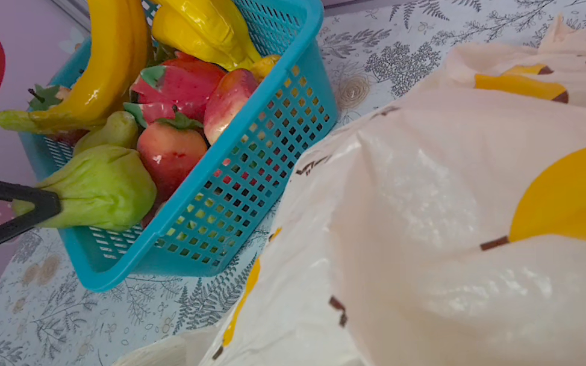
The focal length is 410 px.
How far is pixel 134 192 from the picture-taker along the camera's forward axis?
374 mm

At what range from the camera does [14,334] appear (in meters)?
0.555

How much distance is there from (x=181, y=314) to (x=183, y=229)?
116 millimetres

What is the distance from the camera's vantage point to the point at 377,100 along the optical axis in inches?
15.03

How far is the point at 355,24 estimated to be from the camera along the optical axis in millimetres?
451

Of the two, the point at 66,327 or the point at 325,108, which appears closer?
the point at 325,108

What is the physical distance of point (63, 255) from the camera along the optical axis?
0.576m

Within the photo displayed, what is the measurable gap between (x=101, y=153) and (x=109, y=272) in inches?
4.62

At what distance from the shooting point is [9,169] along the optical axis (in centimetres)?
71.7

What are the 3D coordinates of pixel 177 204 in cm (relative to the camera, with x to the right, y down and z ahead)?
(-7.5, 1.5, 29.9)

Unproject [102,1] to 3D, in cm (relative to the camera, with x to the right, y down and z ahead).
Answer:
(-17.2, -15.9, 43.9)

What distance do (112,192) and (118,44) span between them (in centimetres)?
15.0

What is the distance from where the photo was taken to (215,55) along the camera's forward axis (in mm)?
424

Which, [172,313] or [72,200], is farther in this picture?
[172,313]

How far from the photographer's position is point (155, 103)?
422mm

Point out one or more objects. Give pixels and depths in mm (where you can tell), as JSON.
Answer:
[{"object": "bag", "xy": [553, 297]}, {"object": "pear", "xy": [102, 185], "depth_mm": 367}]

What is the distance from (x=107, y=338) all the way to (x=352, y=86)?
0.346m
